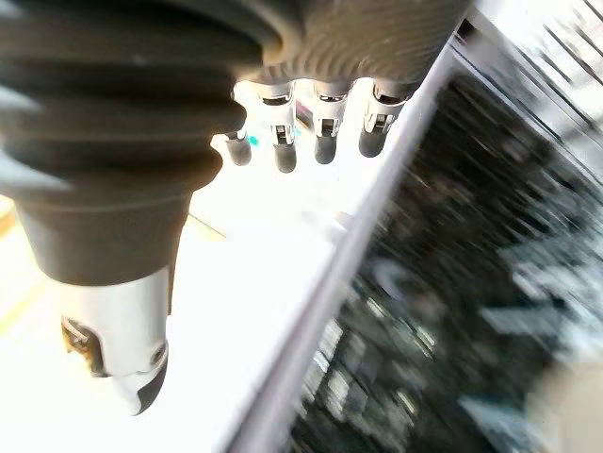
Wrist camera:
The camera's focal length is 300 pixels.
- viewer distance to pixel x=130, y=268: 0.067m
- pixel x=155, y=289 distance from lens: 0.075m
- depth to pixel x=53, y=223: 0.055m
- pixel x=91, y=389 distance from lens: 0.084m
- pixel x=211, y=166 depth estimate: 0.068m
